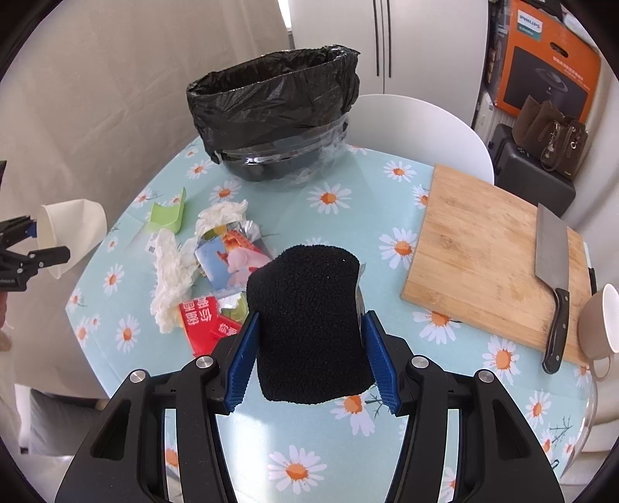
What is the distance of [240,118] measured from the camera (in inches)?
8.76

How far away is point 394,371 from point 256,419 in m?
0.204

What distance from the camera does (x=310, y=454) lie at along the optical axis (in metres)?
0.180

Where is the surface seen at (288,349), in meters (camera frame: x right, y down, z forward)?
(-0.010, 0.046, 0.113)

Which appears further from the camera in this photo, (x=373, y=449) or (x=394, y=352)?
(x=373, y=449)

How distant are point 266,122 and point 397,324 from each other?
264mm

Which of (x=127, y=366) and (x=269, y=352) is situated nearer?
(x=269, y=352)

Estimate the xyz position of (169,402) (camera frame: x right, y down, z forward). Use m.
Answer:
(-0.050, 0.052, 0.063)

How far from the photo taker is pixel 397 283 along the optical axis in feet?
0.864

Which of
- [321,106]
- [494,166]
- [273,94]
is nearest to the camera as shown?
[273,94]

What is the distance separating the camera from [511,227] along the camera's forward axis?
0.838 feet

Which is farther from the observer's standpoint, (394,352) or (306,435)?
(306,435)

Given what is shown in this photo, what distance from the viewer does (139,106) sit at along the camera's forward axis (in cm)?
48.7

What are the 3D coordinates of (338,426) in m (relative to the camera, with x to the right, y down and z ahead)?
(0.030, 0.168, 0.193)

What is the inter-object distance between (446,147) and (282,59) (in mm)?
355

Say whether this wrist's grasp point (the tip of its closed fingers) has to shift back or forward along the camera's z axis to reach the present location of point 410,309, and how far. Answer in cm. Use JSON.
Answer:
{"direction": "forward", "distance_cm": 11.6}

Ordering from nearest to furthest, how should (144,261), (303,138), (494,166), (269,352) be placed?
(269,352) < (303,138) < (144,261) < (494,166)

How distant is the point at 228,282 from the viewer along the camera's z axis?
28.2 cm

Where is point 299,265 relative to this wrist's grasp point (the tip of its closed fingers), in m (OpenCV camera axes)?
(-0.006, -0.032, -0.006)

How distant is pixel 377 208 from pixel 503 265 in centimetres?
19.7

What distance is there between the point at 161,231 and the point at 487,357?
428 millimetres

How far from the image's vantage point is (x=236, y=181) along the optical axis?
0.403 meters

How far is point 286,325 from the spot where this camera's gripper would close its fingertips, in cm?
1.9

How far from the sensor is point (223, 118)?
0.224m

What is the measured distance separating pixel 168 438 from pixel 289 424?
0.164m

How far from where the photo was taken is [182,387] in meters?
0.061

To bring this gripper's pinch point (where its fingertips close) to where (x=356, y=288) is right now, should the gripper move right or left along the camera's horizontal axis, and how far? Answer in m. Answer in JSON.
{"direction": "right", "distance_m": 0.024}
